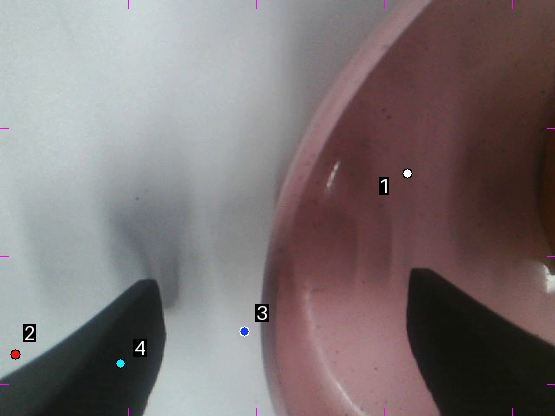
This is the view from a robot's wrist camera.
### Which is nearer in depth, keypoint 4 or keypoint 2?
keypoint 4

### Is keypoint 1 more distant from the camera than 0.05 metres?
yes

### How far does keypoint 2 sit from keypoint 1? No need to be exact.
0.13 metres

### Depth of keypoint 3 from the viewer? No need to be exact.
0.14 metres

